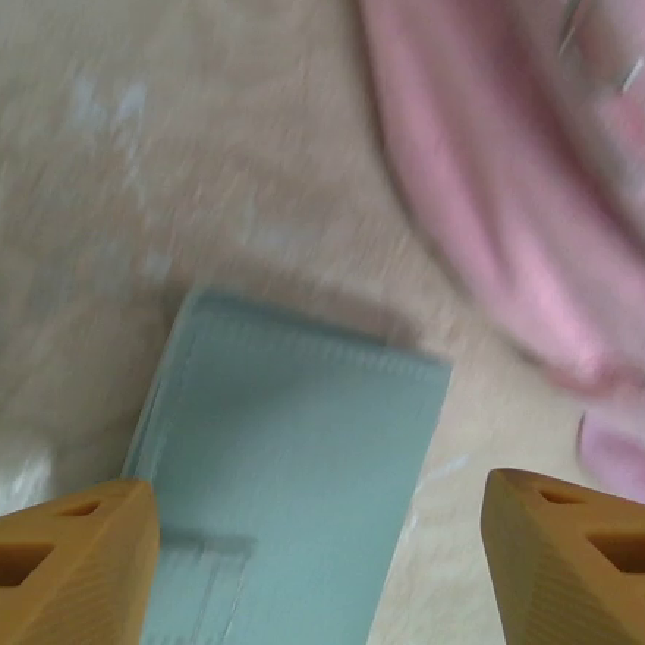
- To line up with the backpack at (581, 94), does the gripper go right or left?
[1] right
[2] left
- [1] right
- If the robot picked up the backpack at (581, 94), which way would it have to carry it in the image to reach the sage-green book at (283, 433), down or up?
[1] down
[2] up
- [1] down
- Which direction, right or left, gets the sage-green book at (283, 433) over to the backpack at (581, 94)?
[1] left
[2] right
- [2] right
